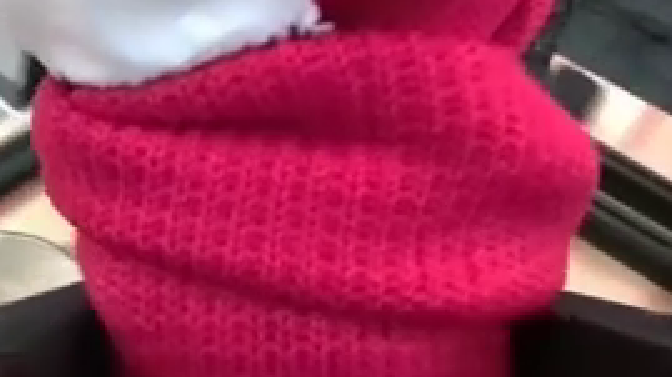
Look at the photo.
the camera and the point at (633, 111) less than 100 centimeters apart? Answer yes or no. Yes
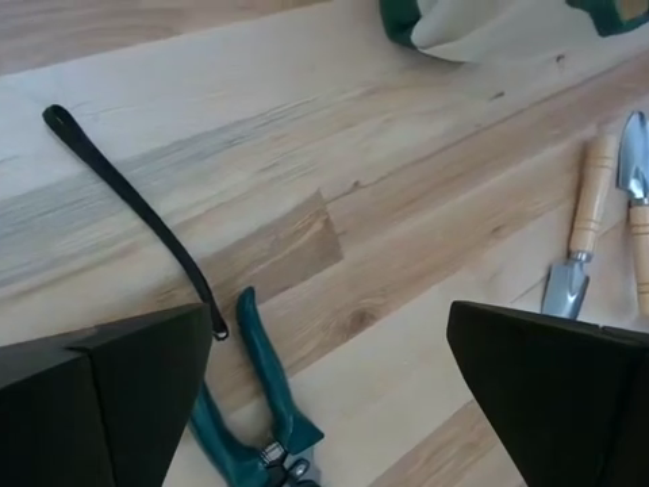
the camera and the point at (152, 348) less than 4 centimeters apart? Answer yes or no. No
